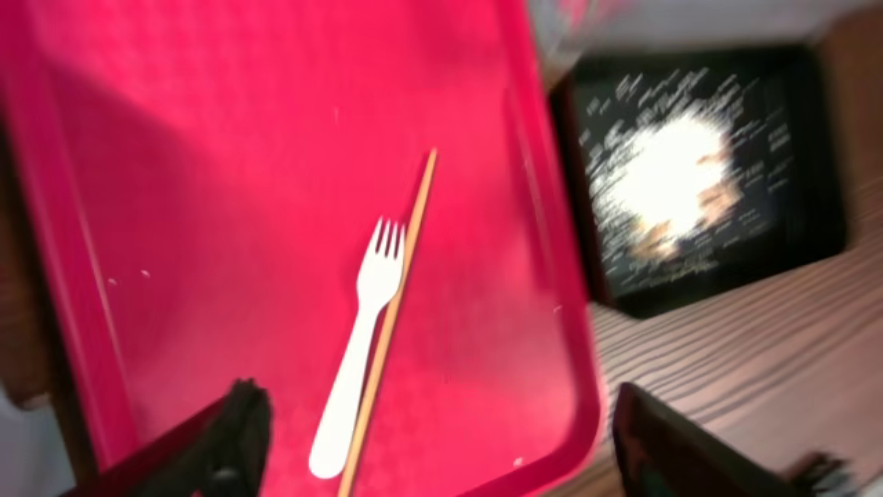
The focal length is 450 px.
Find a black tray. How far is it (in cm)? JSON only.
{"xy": [782, 229], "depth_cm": 40.5}
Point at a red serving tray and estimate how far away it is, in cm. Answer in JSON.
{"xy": [228, 124], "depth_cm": 25.5}
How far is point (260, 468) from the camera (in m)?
0.09
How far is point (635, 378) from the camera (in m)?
0.35
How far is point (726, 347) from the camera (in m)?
0.38
